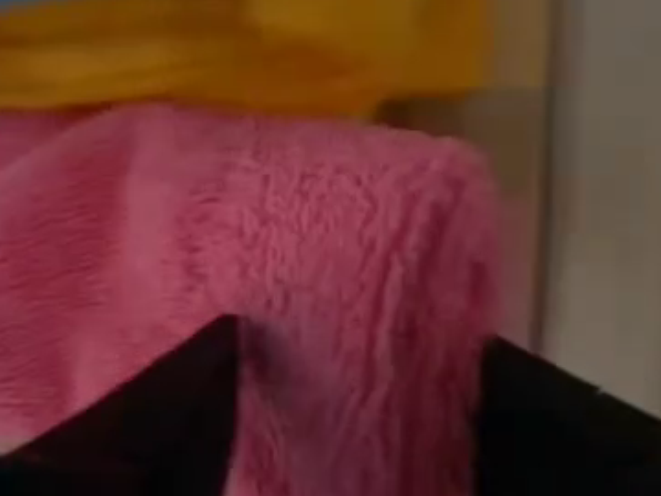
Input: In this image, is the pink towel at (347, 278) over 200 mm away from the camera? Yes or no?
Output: no
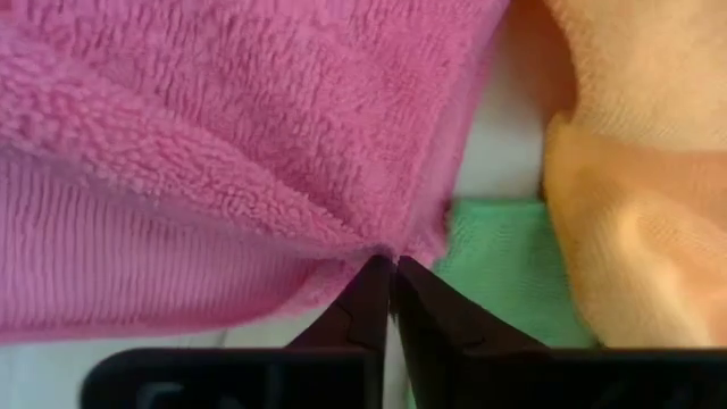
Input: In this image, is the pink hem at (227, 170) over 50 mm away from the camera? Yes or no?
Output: yes
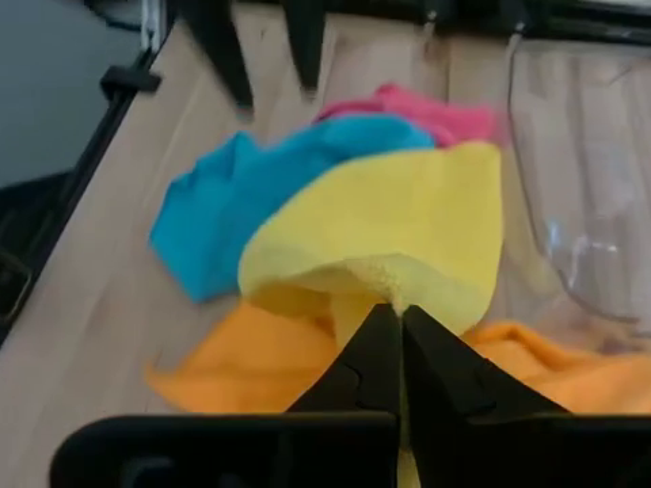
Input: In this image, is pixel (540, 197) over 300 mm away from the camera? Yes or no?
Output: yes
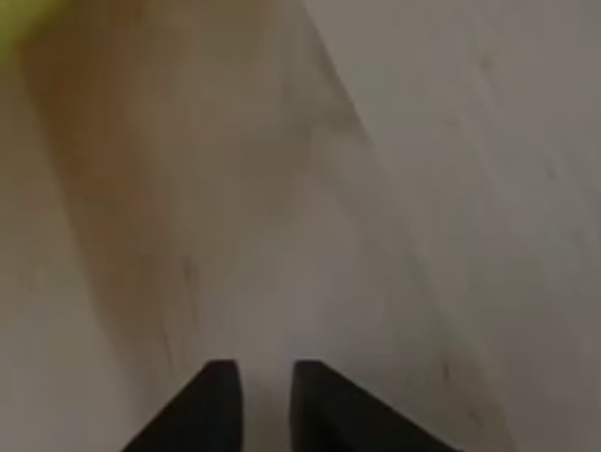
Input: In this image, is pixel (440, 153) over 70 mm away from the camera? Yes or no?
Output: yes
